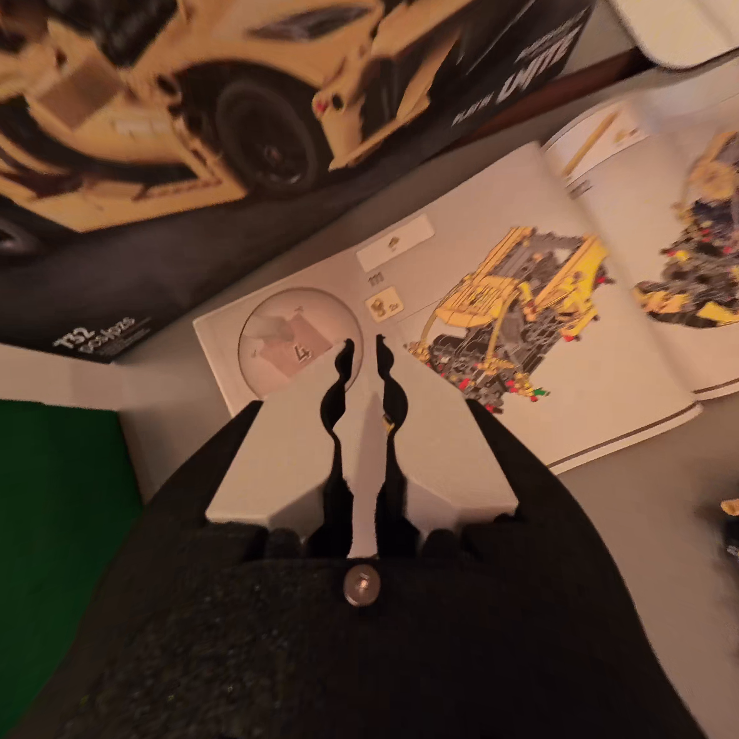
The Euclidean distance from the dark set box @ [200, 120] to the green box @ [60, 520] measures 188 millimetres.
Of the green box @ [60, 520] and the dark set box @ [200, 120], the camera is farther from the green box.
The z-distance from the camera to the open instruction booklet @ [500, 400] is 195 millimetres.
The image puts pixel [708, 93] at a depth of 220 millimetres.
